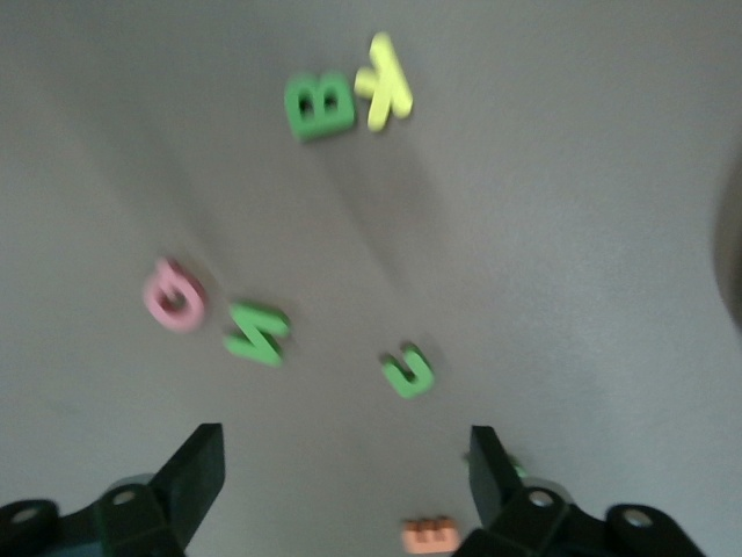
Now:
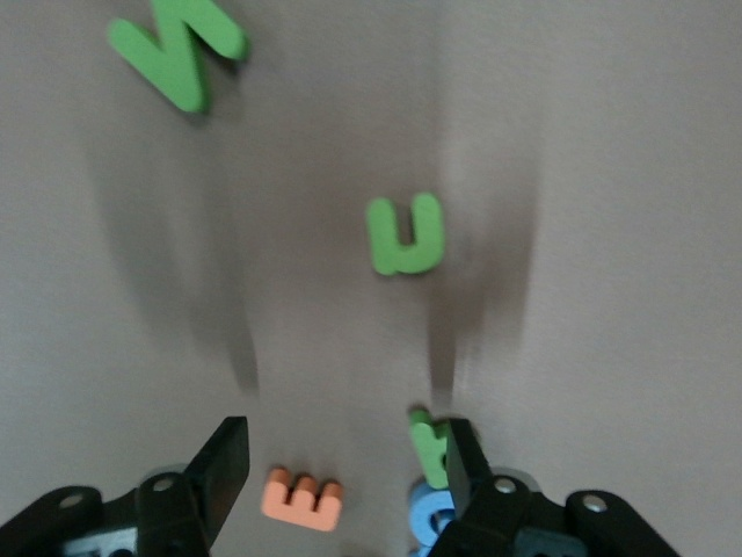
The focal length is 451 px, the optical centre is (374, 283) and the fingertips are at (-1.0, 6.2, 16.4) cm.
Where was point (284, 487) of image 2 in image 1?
[414, 532]
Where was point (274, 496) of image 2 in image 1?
[410, 539]
